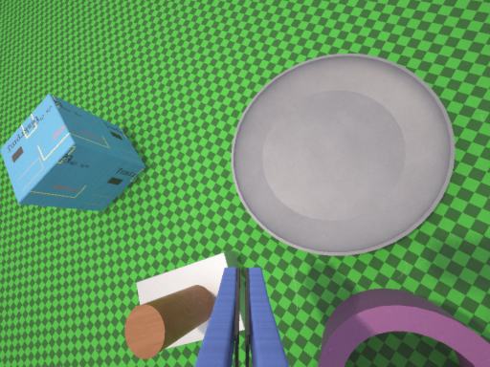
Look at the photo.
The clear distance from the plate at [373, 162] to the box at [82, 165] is 0.113 m.
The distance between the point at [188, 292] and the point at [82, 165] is 0.153 m.
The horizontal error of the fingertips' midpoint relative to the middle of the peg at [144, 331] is 0.079 m.
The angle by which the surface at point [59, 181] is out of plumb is 0°.
